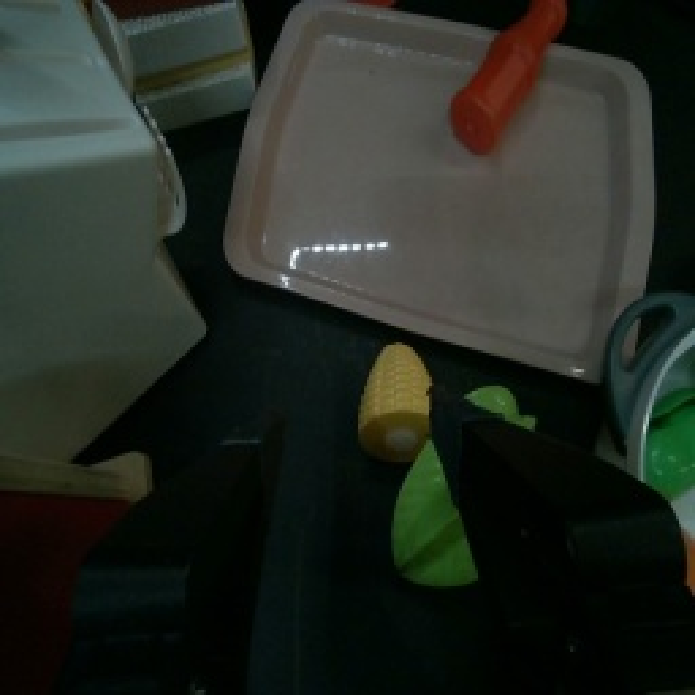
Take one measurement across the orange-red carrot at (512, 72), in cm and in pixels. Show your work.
Physical span ≈ 2.9 cm
Endpoints: (487, 56), (533, 85)
Span in the image = √((533 - 487)² + (85 - 56)²) = 54 px
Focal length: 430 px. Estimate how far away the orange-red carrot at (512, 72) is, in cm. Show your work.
Distance from the camera = focal length · physical span / span in the image = 430 · 2.9 / 54 = 23.1 cm
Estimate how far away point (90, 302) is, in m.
0.155
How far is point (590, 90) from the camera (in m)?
0.244
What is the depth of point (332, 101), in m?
0.257
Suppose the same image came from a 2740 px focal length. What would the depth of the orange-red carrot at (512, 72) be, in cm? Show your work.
Distance from the camera = focal length · physical span / span in the image = 2740 · 2.9 / 54 = 147.1 cm
